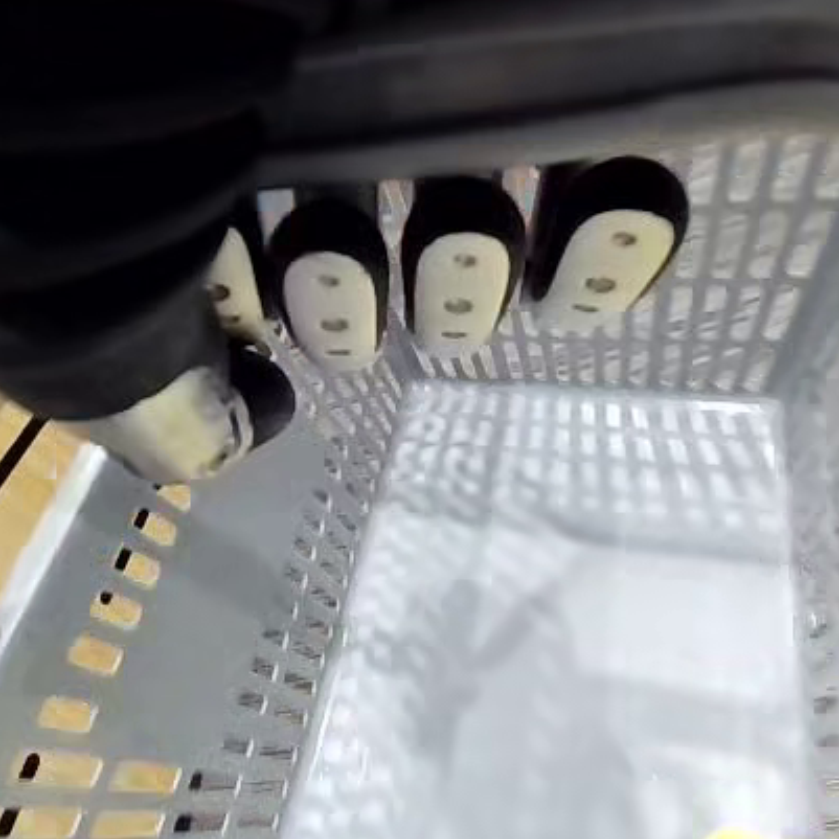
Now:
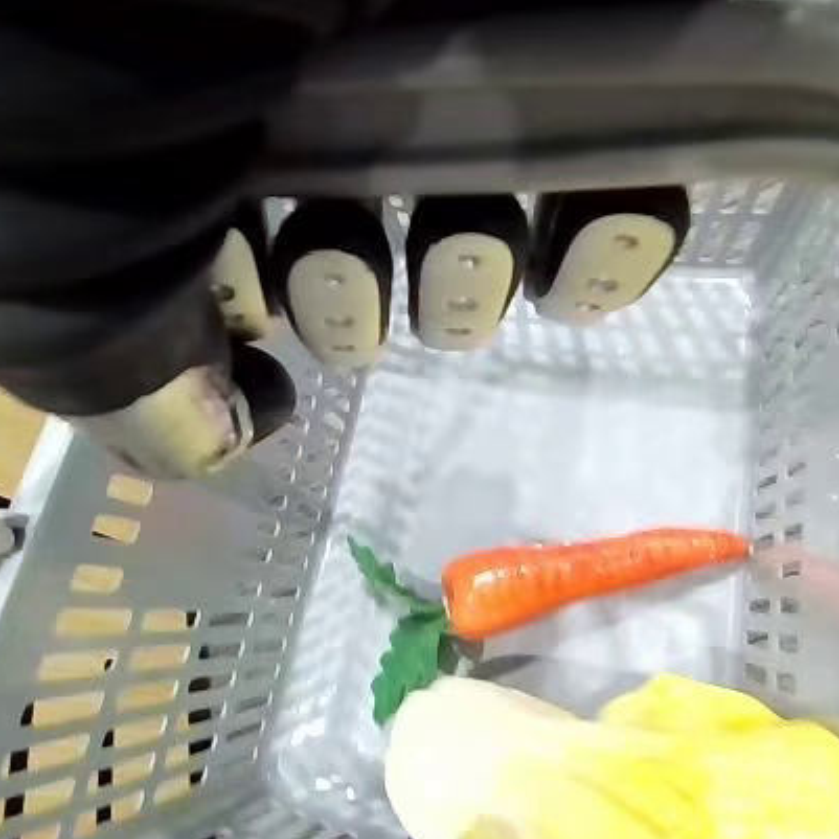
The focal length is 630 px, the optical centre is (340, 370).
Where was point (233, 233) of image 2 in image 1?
on the gripper
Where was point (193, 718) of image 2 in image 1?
out of view
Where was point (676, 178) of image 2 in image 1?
on the gripper
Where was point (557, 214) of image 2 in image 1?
on the gripper
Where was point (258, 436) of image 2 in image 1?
on the gripper
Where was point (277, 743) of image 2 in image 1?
out of view
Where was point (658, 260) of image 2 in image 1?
on the gripper
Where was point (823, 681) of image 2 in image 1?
out of view
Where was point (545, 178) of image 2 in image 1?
on the gripper
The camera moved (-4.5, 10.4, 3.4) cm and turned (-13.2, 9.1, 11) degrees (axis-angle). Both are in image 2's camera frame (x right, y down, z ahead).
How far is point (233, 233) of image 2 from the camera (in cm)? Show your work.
In image 1: it moves with the camera, so can't triangulate
Estimated depth ≈ 8.2 cm
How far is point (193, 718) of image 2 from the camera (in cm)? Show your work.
In image 1: out of view, so can't triangulate
Estimated depth ≈ 25.6 cm
